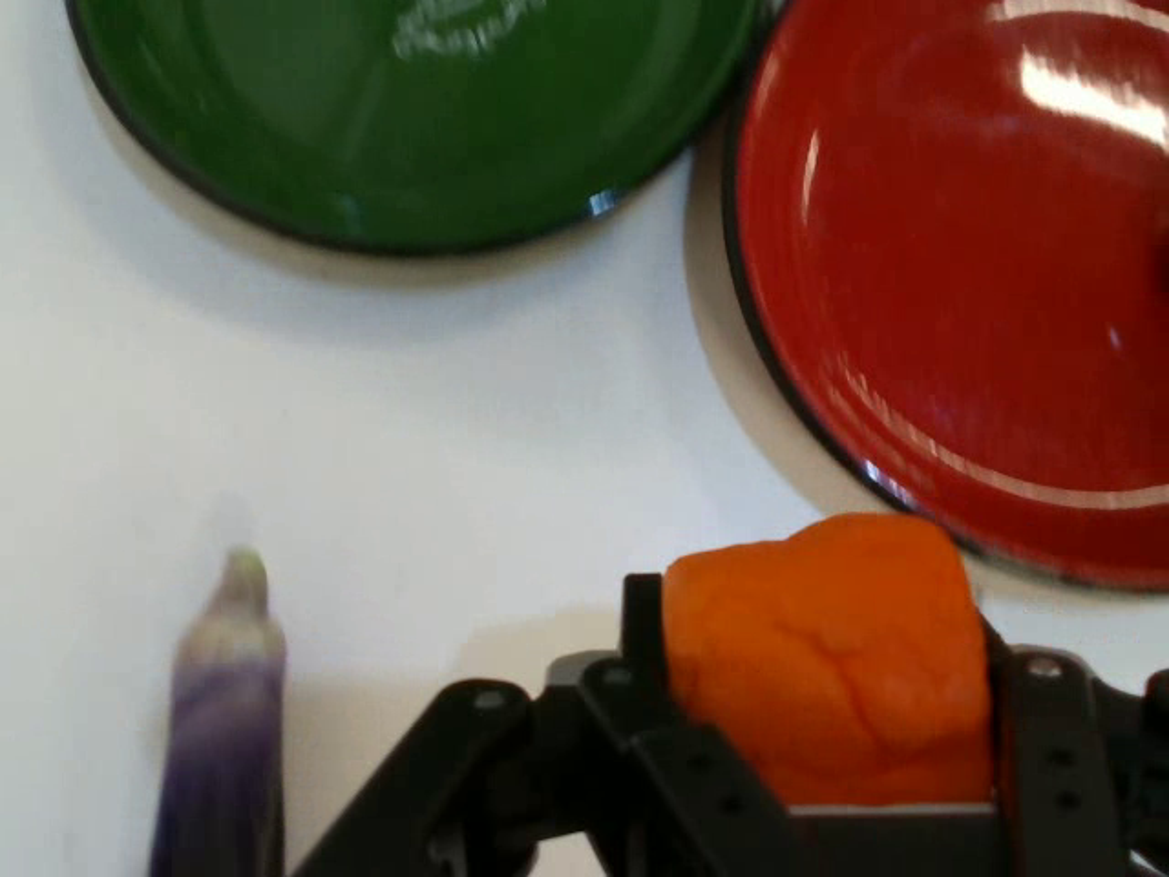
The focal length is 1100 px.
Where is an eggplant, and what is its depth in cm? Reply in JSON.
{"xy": [223, 731], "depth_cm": 30.2}
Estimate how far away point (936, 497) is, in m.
0.328
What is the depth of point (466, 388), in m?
0.352
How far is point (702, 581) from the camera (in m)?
0.151
